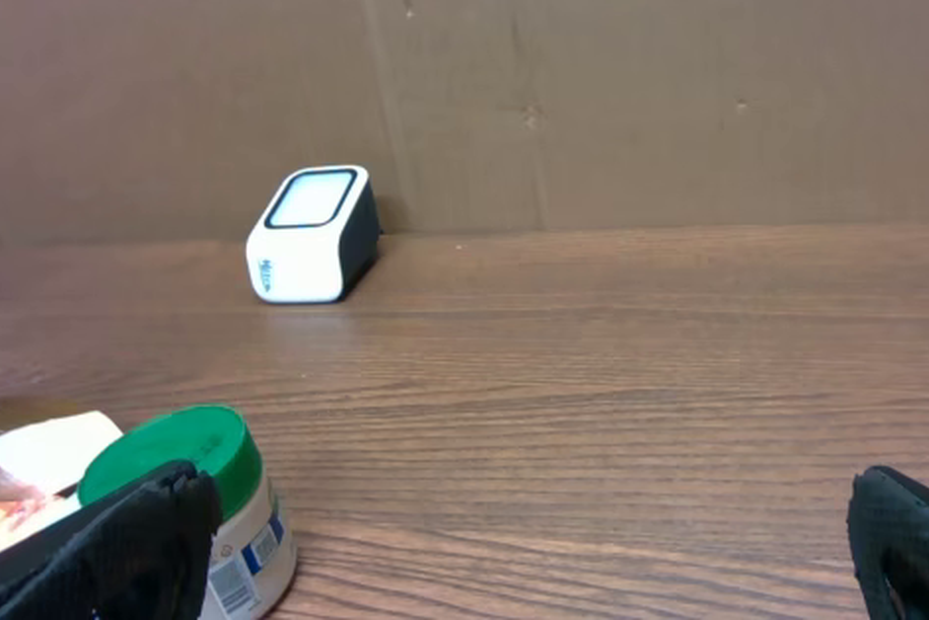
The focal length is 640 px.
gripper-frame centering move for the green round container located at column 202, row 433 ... 150mm to the left, 112mm down
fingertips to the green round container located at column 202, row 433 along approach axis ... 148mm
